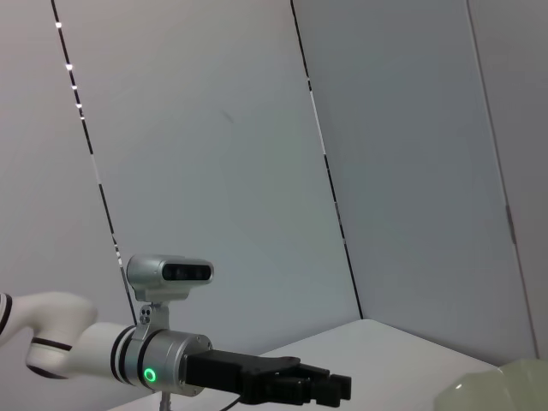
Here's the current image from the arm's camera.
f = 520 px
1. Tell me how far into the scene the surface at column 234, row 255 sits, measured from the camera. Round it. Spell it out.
Ninety-two centimetres.
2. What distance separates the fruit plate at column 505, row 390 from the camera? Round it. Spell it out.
Fifty-three centimetres.
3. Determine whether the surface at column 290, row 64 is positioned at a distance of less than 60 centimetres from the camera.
No.
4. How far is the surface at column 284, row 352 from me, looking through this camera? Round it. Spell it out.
Ninety-one centimetres.
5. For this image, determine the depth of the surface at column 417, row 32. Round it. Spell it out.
Sixty-nine centimetres.
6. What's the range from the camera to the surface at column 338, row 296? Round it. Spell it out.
One hundred centimetres.
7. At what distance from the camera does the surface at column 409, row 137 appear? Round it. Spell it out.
Seventy-five centimetres.
